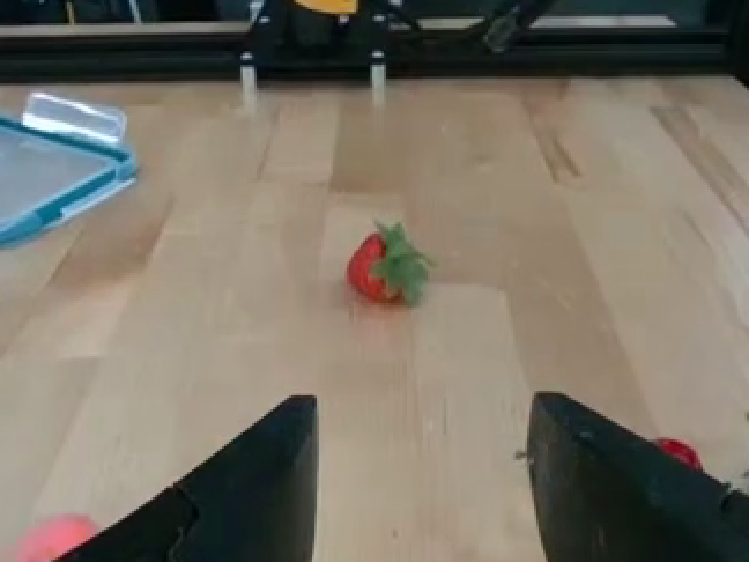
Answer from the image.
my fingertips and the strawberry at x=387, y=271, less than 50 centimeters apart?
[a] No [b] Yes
b
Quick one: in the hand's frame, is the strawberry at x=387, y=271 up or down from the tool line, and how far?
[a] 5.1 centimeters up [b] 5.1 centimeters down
b
